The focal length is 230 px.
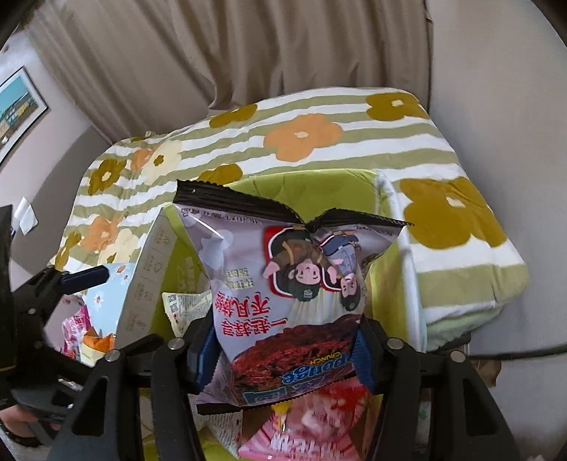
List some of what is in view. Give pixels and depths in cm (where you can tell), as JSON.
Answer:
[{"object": "pink packet", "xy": [302, 441]}, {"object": "lilac sponge-crunch bag", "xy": [283, 285], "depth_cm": 8.3}]

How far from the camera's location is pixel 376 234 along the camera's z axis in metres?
0.104

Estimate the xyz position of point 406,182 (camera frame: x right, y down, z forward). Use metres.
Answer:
(0.309, -0.124, 0.506)

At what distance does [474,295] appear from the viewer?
30.2 cm

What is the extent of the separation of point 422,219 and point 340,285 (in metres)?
0.428

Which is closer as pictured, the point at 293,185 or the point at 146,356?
the point at 146,356

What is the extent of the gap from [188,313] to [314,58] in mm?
1208

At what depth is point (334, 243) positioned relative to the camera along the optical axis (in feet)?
0.315

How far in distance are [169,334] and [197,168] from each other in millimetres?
780

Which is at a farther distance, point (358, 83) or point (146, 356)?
point (358, 83)

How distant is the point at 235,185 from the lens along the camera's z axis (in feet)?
0.773

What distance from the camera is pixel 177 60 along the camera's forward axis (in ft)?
2.978

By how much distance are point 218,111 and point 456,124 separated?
4.057ft

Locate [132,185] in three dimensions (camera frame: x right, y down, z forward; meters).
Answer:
(-0.808, -0.251, 1.007)

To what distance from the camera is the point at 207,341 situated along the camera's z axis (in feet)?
0.258

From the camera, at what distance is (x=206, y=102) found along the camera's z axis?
3.869 feet

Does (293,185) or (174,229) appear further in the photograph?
(174,229)

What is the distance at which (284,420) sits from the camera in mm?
139
